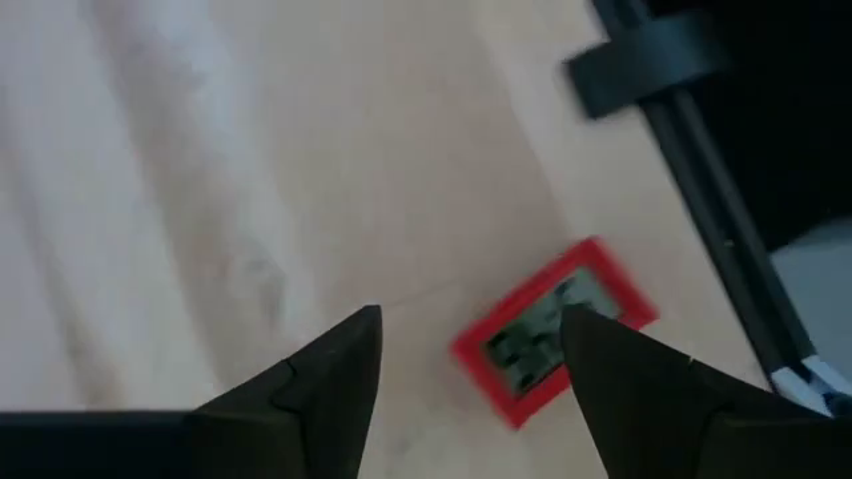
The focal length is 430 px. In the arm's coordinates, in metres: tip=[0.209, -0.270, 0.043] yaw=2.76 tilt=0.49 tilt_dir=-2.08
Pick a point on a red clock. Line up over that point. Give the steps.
Red clock: at (507, 350)
Going straight down, the gripper lands at: (450, 314)
Error right in the picture ~ 0.017 m
Error up in the picture ~ -0.011 m
Picture right, in the arm's axes = (cos(yaw), sin(yaw)) = (cos(2.76), sin(2.76)) = (-0.928, 0.372)
Picture up, in the arm's axes = (-sin(yaw), cos(yaw)) = (-0.372, -0.928)
Move = error right * picture right + error up * picture up = 0.017 * (-0.928, 0.372) + (-0.011) * (-0.372, -0.928) = (-0.012, 0.017) m
Target = tip + move = (0.209, -0.270) + (-0.012, 0.017) = (0.197, -0.253) m
Length of the move = sqrt((-0.012)**2 + 0.017**2) = 0.021 m
Lined up to begin with (within 0.02 m)? 0.021 >= 0.02, so no
